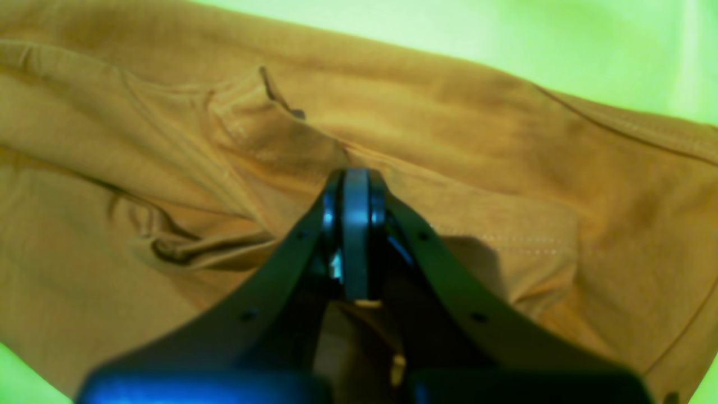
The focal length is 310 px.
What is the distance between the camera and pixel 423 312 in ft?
0.24

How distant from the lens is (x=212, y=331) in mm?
53

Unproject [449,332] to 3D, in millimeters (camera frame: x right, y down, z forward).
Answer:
(17, 25, 60)

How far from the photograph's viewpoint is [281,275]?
0.07 m

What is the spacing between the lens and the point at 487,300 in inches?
2.41

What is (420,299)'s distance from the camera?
0.07 meters

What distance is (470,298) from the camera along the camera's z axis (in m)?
0.06

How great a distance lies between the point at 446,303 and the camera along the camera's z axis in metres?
0.06

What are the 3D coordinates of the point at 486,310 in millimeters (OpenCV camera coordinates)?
(24, 21, 59)

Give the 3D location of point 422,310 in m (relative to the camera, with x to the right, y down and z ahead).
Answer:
(0.015, 0.026, 0.073)

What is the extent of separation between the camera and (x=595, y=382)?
1.46 inches

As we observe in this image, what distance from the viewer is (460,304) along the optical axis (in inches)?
2.38

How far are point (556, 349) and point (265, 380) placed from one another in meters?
0.04
